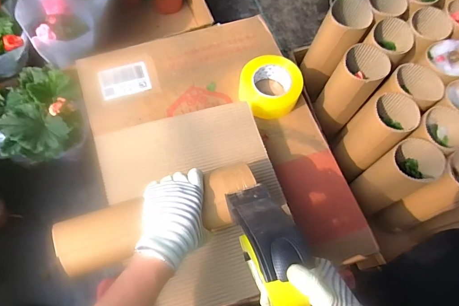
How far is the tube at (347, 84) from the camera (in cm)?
81.9
